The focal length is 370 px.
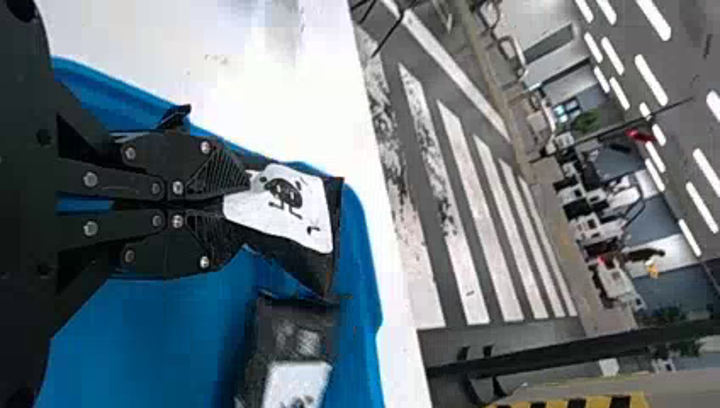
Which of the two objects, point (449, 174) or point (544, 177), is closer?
point (449, 174)

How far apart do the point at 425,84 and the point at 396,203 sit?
78.71 inches

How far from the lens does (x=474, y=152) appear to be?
4.269 metres

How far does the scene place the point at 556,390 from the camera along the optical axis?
2.159m

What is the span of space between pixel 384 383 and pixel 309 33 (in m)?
0.478

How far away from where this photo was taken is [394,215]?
2.169 m

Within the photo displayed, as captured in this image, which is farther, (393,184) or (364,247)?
(393,184)

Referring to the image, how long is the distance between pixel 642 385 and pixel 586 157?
5948 mm

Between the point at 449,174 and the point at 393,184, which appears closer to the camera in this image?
the point at 393,184

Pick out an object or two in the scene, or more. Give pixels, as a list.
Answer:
- white-labelled black package (284, 204)

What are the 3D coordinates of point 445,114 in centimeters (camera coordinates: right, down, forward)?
(85.7, -93.3, 391.8)

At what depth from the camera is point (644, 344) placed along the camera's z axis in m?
1.111

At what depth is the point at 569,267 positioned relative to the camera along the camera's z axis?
5856mm

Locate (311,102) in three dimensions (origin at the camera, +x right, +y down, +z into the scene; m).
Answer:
(-0.069, -0.129, 0.476)

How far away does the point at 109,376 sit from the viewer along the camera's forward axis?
19.7cm

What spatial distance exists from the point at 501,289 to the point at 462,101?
104.46 inches

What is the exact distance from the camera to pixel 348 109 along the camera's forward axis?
0.549 metres

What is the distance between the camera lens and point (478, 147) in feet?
14.838
